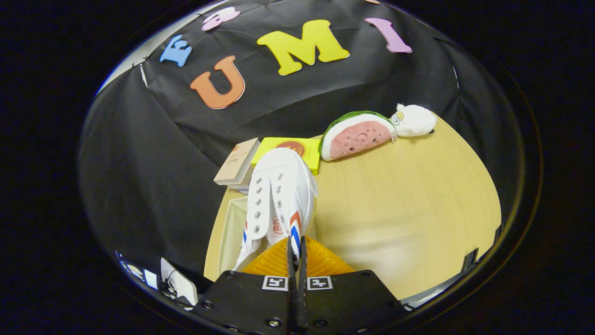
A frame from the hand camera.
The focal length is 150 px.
> what is distance of the flat yellow box located at x=311, y=153 to the camera
[A] 28.3 centimeters
[B] 115.9 centimeters
[C] 57.3 centimeters
[C] 57.3 centimeters
> Farther one, the watermelon-slice plush located at x=358, y=135 or the white canvas shoe located at x=278, y=195?
[A] the watermelon-slice plush
[B] the white canvas shoe
[A] the watermelon-slice plush
> Which sits closer to the camera, the tan book located at x=237, y=163 or the orange insole located at x=320, y=262, in this frame?
[A] the tan book
[B] the orange insole
[B] the orange insole
> What's the straight distance from the wooden table located at x=408, y=209 over to the small white plush located at x=413, y=119?
[A] 37.0 centimeters
[B] 20.4 centimeters
[A] 37.0 centimeters
> Work out how far the pale open storage box located at x=231, y=232 is from the camera's viewpoint.
[A] 20.8 centimeters
[B] 33.8 centimeters
[C] 12.8 centimeters
[B] 33.8 centimeters
> The wooden table located at x=408, y=209 — depth?
[A] 12.0 centimeters
[B] 31.8 centimeters
[C] 51.7 centimeters
[D] 19.5 centimeters
[B] 31.8 centimeters
> Would you say point x=425, y=207 is behind the small white plush located at x=413, y=119, depth-wise, from the camera's view?
[A] Yes
[B] No
[B] No
